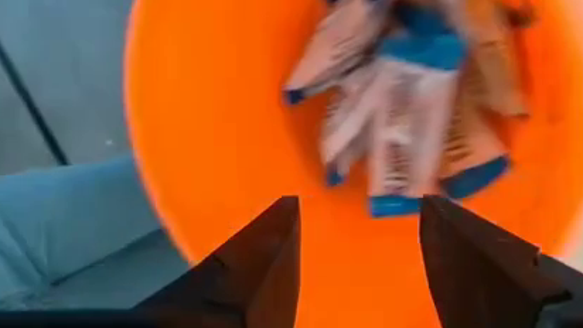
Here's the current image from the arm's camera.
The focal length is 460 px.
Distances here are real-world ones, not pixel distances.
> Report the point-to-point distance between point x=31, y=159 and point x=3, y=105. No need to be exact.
0.27 metres
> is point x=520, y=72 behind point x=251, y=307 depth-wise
yes
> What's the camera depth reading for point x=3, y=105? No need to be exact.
2.01 metres
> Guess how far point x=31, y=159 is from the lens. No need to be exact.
1.99 metres
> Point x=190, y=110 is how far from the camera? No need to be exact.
0.18 metres
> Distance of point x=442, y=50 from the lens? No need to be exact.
0.16 metres
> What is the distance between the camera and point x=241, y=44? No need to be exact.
0.19 metres
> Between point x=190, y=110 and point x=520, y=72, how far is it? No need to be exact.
0.14 metres
